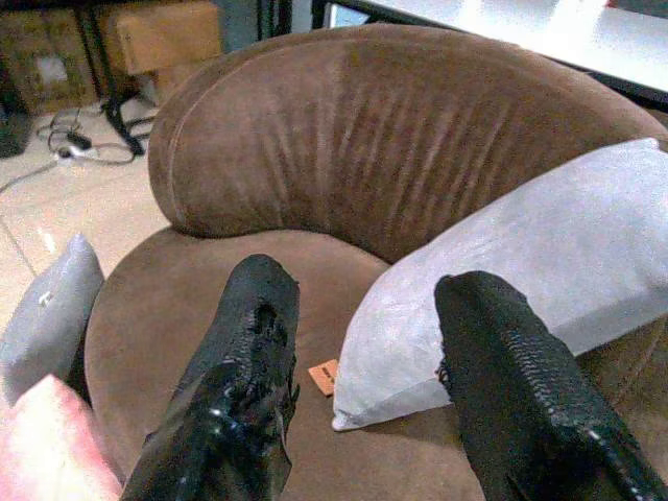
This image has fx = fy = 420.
Out of the small orange tag at (321, 377) and the grey pillow at (522, 271), the one further from the camera is the small orange tag.
The spot at pixel (309, 371) sits 56.7 cm from the camera.
The range from the camera to the spot at pixel (51, 462) is 51.8 cm.
